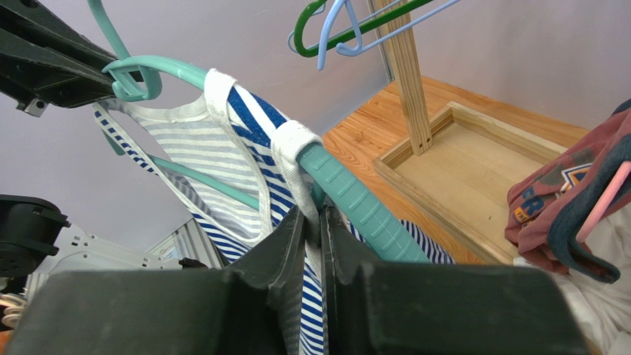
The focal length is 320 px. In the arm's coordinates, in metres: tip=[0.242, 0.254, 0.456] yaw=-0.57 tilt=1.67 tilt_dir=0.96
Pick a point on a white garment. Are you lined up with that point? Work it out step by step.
White garment: at (599, 301)
Spot straight below the gripper: (310, 212)
Offset right in the picture ≈ 0.230 m
Offset up in the picture ≈ 0.070 m, after correcting for the viewing angle (in raw pixels, the point is below the landing spot)
Picture right, in the arm's axes = (cos(yaw), sin(yaw)) = (cos(-0.57), sin(-0.57)) = (0.842, -0.540)
Picture up, in the arm's axes = (-sin(yaw), cos(yaw)) = (0.540, 0.842)
Move = offset right · picture right + offset up · picture up = 0.230 · (0.842, -0.540) + 0.070 · (0.540, 0.842) = (0.231, -0.065) m
Target = tip + move = (0.242, 0.254) + (0.231, -0.065) = (0.473, 0.189) m
Distance to move = √(0.231² + (-0.065)²) = 0.240 m
Lined up (within 0.02 m)? 0.240 ≥ 0.02, so no
